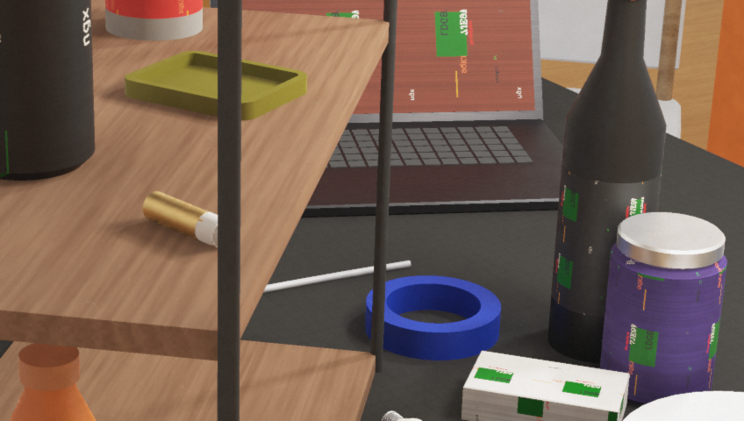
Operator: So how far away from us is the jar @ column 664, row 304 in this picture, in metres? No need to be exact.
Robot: roughly 1.2 meters
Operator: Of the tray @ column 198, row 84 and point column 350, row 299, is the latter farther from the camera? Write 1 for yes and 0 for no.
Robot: 1
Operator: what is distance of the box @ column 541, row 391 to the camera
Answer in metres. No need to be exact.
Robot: roughly 1.2 meters
